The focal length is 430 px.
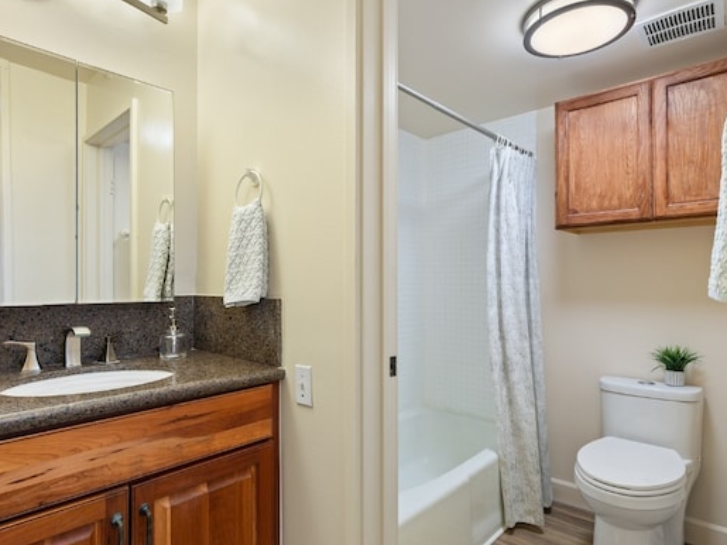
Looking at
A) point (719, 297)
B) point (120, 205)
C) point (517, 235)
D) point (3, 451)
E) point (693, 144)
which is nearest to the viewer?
point (3, 451)

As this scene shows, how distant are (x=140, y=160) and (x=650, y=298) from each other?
243 centimetres

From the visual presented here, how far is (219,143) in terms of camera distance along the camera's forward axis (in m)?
1.58

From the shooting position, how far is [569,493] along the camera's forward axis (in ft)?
7.92

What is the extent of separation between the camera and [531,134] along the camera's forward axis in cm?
259

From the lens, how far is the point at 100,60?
145cm

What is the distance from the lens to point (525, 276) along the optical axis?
2344mm

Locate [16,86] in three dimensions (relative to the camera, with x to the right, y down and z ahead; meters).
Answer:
(-1.06, -0.57, 1.28)

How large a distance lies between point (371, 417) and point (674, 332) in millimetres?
1831

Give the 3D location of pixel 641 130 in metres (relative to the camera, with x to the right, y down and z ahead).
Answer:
(1.25, -0.64, 2.00)

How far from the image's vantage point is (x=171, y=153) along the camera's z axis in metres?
1.62

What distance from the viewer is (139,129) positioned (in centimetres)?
154

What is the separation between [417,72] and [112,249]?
158 centimetres

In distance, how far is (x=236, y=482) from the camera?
117cm

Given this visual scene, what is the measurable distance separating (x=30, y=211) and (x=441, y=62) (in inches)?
68.7

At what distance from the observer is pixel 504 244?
88.4 inches

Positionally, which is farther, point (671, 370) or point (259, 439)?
point (671, 370)

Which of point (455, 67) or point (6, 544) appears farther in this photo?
point (455, 67)

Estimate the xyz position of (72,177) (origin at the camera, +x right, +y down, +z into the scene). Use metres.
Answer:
(-0.97, -0.32, 1.39)

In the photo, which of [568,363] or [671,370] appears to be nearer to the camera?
[671,370]

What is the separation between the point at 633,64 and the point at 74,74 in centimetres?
231

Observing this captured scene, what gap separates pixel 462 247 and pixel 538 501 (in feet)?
4.80

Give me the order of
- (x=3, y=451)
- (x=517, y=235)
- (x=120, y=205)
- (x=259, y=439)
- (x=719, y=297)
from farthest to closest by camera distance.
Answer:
(x=517, y=235) > (x=120, y=205) > (x=259, y=439) > (x=719, y=297) > (x=3, y=451)
